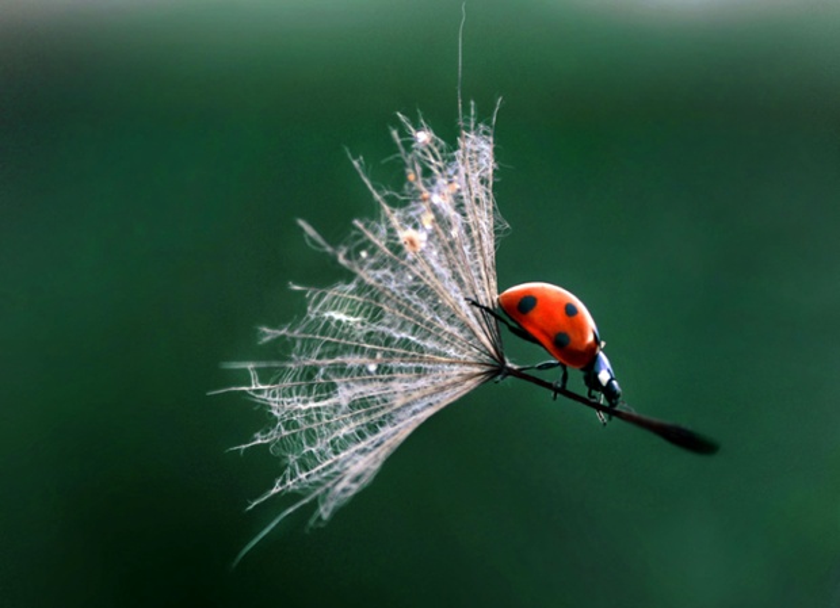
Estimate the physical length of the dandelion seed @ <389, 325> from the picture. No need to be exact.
2 centimetres
